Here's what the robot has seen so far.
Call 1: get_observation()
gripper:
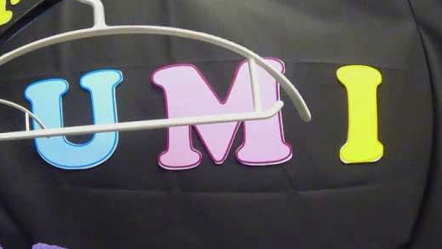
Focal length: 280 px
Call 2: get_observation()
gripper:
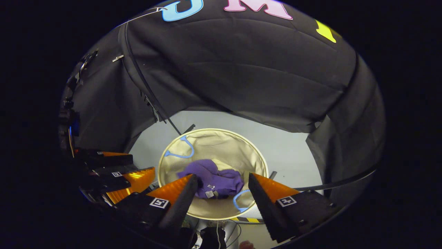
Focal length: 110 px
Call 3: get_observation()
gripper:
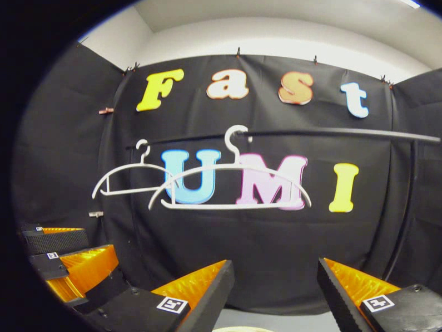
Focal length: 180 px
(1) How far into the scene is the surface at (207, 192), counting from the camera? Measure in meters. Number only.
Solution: 0.894
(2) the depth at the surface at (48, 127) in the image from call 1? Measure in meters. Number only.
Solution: 0.692
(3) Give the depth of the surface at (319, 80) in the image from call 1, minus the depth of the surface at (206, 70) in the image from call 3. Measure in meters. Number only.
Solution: -0.236
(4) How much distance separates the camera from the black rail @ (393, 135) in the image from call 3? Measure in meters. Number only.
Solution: 0.199
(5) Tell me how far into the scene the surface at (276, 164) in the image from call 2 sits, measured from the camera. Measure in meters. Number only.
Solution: 0.882
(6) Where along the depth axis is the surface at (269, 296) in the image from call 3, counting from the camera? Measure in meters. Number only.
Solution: 0.819
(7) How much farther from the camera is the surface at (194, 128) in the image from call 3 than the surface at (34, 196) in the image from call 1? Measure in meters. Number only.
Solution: 0.264
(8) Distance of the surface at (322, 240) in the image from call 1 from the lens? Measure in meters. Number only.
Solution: 0.723
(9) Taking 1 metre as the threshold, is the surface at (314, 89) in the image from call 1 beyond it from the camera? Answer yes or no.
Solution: no
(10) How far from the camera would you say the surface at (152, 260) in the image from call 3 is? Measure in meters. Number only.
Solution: 0.948
